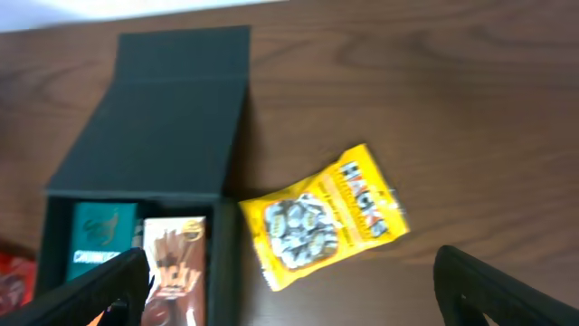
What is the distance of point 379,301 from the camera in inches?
12.93

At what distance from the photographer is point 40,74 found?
443mm

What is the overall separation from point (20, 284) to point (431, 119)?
0.540m

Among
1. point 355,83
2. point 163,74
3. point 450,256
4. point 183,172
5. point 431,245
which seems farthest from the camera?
point 163,74

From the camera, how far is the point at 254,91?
0.391 m

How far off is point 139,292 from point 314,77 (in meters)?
0.339

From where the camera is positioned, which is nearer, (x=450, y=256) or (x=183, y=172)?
(x=450, y=256)

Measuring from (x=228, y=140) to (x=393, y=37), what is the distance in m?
0.250

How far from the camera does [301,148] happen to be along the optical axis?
0.369 metres

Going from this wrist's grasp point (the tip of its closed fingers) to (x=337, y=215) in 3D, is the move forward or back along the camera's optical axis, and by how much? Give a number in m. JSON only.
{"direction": "forward", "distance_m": 0.232}

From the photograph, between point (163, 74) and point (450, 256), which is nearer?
point (450, 256)

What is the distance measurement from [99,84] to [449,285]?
491 millimetres

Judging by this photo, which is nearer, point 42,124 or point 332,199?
point 332,199

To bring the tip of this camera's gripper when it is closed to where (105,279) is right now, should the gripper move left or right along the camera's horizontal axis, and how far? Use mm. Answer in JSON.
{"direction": "left", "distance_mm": 46}

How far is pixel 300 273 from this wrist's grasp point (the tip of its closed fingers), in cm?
25.0

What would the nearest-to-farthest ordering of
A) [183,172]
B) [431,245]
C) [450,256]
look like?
[450,256] < [183,172] < [431,245]

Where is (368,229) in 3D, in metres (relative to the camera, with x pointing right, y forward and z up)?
(0.091, 0.327, -0.076)

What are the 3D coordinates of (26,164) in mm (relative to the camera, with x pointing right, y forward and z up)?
(-375, 419, -4)

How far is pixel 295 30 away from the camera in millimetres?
398

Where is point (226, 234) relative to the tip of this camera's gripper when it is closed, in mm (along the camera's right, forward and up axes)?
(-64, 218, -42)

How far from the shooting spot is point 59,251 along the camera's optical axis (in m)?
0.327

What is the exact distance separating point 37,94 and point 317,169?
43.3cm

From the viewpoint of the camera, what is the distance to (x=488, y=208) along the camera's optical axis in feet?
1.081

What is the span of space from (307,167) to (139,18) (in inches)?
13.35

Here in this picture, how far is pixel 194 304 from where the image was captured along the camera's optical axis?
32.5 centimetres

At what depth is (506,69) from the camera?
0.352 meters

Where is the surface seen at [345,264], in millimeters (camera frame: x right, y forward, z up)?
(68, 340, -120)
